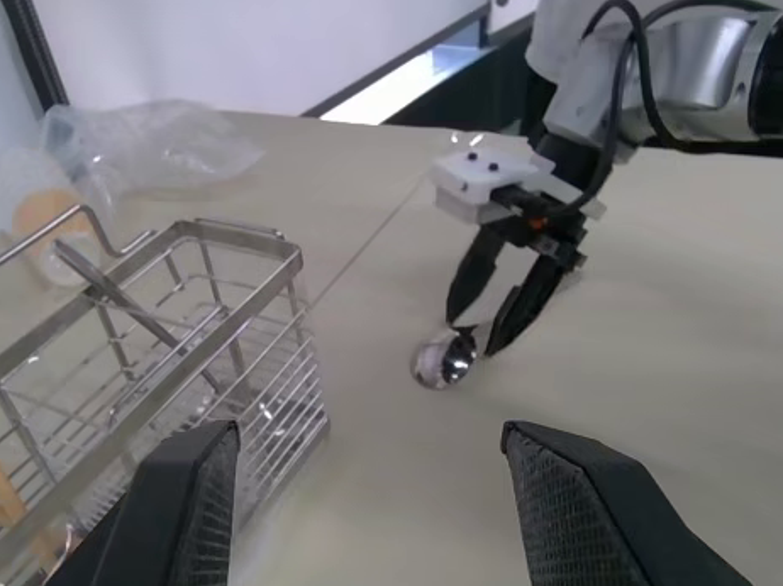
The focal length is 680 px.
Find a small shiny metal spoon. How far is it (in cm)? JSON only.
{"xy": [443, 358], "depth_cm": 42.2}
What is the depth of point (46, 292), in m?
0.62
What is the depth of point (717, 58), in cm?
31.4
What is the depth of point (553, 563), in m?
0.09
